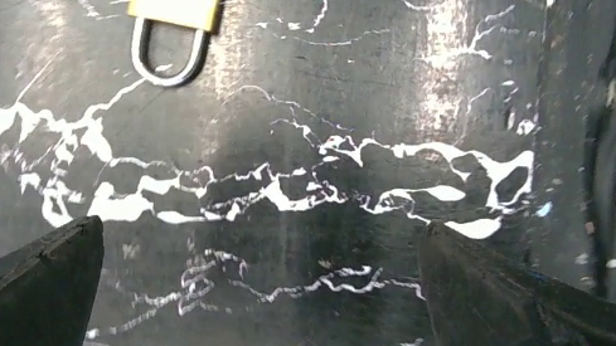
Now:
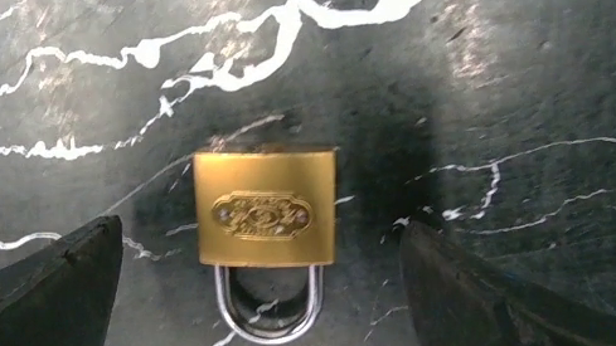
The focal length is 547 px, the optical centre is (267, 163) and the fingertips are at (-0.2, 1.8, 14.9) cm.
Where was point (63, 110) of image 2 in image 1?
out of view
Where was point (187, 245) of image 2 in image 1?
[121, 12]
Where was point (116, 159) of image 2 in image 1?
out of view
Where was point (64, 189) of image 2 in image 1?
out of view
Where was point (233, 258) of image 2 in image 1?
[149, 11]
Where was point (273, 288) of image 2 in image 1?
[172, 48]
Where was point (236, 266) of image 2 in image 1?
[151, 19]
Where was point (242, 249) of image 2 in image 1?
[156, 6]
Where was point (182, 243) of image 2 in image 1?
[118, 9]
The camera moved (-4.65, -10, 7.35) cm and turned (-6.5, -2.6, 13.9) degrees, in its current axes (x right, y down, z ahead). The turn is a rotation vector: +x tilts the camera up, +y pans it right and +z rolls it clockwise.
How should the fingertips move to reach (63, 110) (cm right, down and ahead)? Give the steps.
Same point in image 1: out of view, so can't triangulate
Estimated depth ≈ 15.2 cm
Right of the camera = (x - centre x) * depth / focal length = (63 - 267) * 15.2 / 547 = -5.7 cm
Down from the camera = (y - centre y) * depth / focal length = (110 - 163) * 15.2 / 547 = -1.5 cm
From the fingertips = (right, down, depth) - fingertips = (-5.7, -1.5, 15.2) - (-0.2, 1.8, 14.9) = (-5.5, -3.3, 0.3) cm
Between the fingers? no
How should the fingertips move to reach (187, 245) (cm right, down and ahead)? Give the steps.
Same point in image 1: (121, 12)
Lens distortion: small
Corrected for the turn = (121, 12) rotated by (6.5, 2.6, -13.9) degrees = (102, -16)
Shift in y = -16 - 245 = -261 px
Pixels from centre = -16 - 163 = -179 px
Depth = (focal length * move down - pixels from centre * move ahead) / shift = (547 * (-10) - (-179) * 7.35) / (-261) = (-5470 - (-1315.65)) / (-261) = -4154.35 / (-261) = 15.9 cm
Right of the camera = (x - centre x) * depth / focal length = (187 - 267) * 15.9 / 547 = -2.3 cm
Down from the camera = (y - centre y) * depth / focal length = (245 - 163) * 15.9 / 547 = 2.4 cm
From the fingertips = (right, down, depth) - fingertips = (-2.3, 2.4, 15.9) - (-0.2, 1.8, 14.9) = (-2.1, 0.6, 1.0) cm
Between the fingers? maybe
